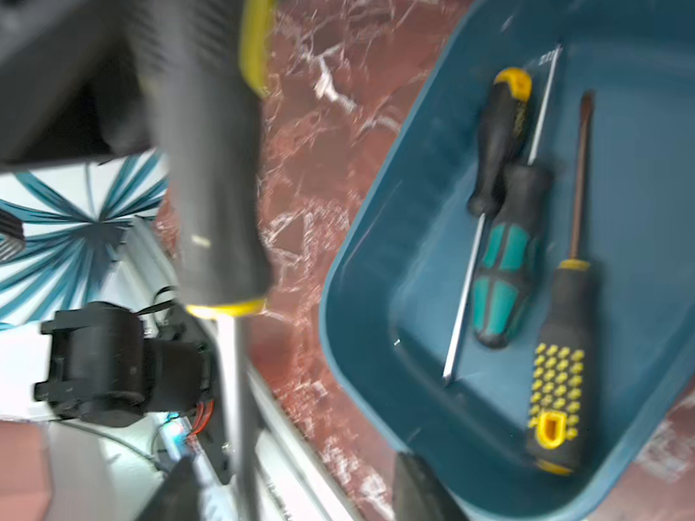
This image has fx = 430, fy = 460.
Give me the depth of pixel (x=575, y=69). I need it in inches. Roughly is fine.

11 inches.

Between pixel (x=150, y=295) and pixel (x=377, y=321), what's closest to the camera?

Pixel (x=377, y=321).

When you look at this picture and think about how far things are from the camera, which would you say is nearer, pixel (x=318, y=444) or pixel (x=496, y=104)?

Pixel (x=496, y=104).

Depth to pixel (x=418, y=514), please. I need it in inches. Roughly is fine.

3 inches.

